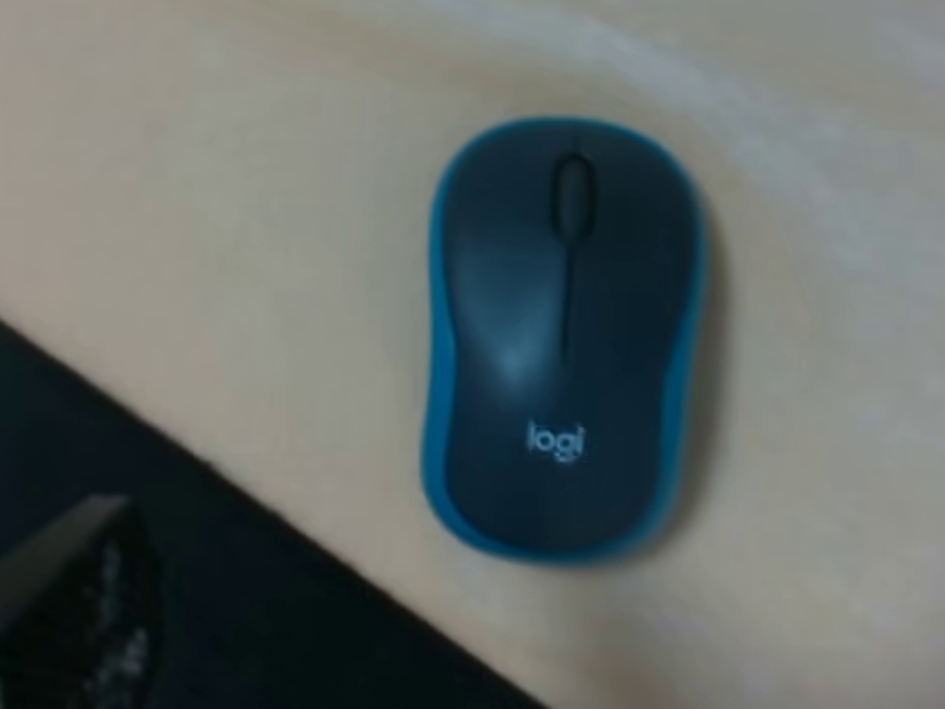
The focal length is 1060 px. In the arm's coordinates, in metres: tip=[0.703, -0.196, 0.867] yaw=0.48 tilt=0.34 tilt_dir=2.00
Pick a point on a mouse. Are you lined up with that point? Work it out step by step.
Mouse: at (569, 226)
Spot straight below the gripper: (543, 428)
Gap right in the image ≈ 0.006 m
Gap up in the image ≈ 0.040 m
Image right, in the arm's axes = (cos(yaw), sin(yaw)) = (cos(0.48), sin(0.48)) = (0.887, 0.462)
Image up, in the arm's axes = (-sin(yaw), cos(yaw)) = (-0.462, 0.887)
Move = gap right · image right + gap up · image up = 0.006 · (0.887, 0.462) + 0.040 · (-0.462, 0.887) = (-0.013, 0.038) m
Target = tip + move = (0.703, -0.196) + (-0.013, 0.038) = (0.690, -0.158) m
Length of the move = √((-0.013)² + 0.038²) = 0.040 m
Lined up (within 0.02 m)? 0.040 ≥ 0.02, so no
